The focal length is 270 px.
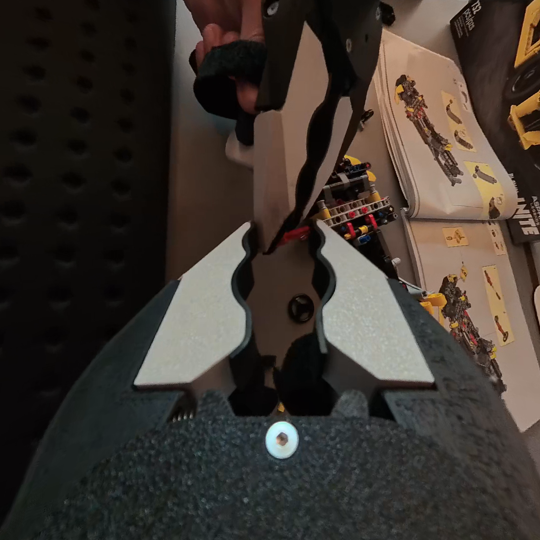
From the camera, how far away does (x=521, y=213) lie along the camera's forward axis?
1.171ft

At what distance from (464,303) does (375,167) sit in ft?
0.620

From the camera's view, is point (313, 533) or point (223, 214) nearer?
point (313, 533)

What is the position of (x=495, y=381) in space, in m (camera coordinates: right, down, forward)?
(0.263, 0.128, 0.305)

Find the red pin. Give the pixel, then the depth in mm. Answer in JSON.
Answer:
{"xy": [292, 234], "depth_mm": 138}

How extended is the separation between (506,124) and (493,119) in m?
0.022

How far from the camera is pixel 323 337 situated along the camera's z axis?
0.074m

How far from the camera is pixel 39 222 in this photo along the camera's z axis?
0.501ft

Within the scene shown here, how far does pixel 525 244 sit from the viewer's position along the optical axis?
38.7 cm

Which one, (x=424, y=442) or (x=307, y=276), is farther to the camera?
(x=307, y=276)

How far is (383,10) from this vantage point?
12.92 inches

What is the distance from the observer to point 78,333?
15.3 cm

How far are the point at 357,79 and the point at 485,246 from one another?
12.19 inches

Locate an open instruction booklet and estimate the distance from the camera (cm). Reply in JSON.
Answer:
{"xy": [436, 140], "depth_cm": 33.0}

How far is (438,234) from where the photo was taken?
11.97 inches

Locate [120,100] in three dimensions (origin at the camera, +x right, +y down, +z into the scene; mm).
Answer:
(-96, -112, 177)

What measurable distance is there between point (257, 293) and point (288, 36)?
15.9 centimetres

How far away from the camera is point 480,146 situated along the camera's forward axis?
0.358 meters

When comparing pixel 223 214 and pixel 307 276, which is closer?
pixel 223 214
